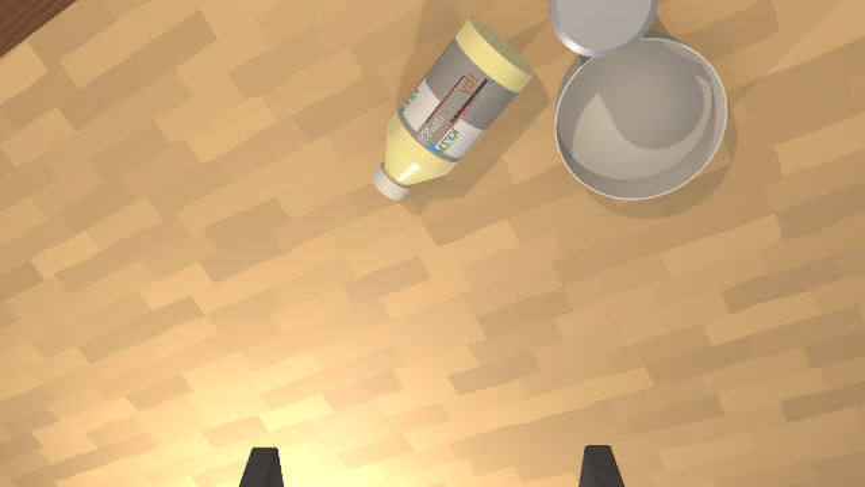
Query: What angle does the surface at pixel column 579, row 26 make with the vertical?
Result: 90°
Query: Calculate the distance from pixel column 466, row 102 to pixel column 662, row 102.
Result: 14.5cm
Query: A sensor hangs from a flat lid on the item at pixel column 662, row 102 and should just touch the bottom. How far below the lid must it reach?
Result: 3.7cm
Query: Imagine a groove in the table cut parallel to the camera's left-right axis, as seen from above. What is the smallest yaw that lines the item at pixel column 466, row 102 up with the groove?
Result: 52°
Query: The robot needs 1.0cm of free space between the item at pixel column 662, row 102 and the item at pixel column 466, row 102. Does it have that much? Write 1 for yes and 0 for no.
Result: 1
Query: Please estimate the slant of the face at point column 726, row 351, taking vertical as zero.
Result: 90°
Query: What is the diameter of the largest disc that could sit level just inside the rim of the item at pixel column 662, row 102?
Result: 10.9cm
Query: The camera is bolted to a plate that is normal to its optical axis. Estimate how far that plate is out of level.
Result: 29°
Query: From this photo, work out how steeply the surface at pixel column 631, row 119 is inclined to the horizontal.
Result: 0°
